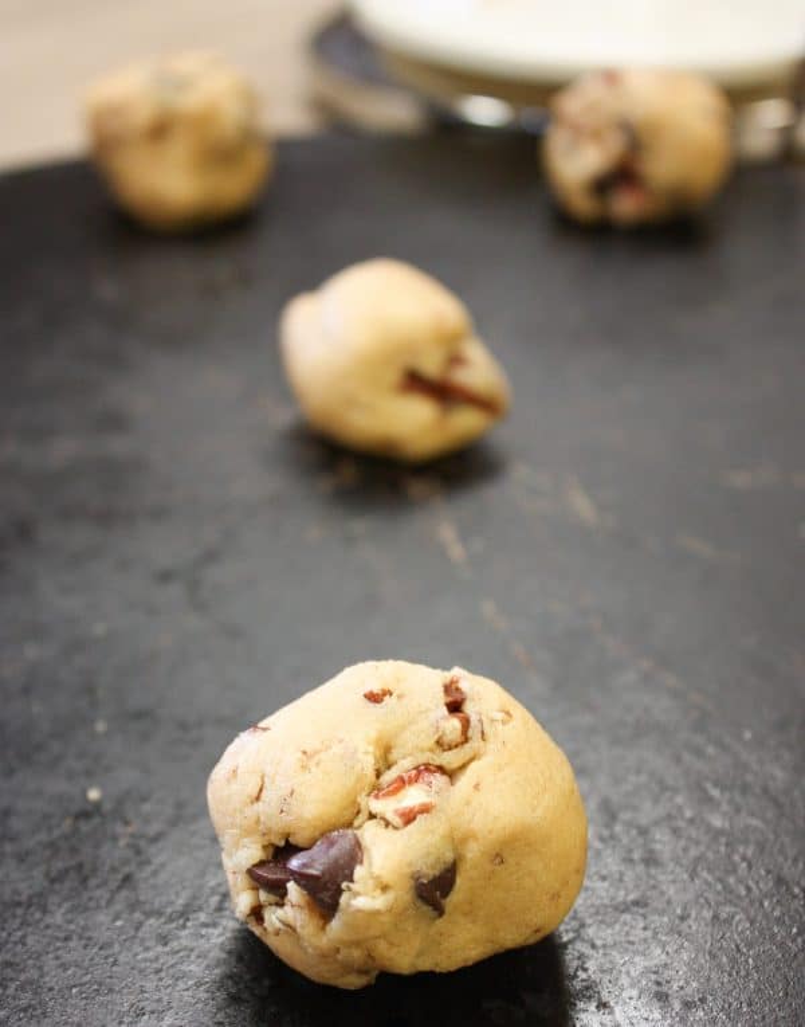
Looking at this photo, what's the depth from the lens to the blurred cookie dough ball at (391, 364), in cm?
31.2
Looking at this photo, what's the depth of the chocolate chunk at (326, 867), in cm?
22.3
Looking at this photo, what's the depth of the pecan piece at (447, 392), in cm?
31.6
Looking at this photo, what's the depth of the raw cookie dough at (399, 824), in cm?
22.5
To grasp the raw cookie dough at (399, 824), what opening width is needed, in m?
0.043
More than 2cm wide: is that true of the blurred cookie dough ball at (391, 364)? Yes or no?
Yes.
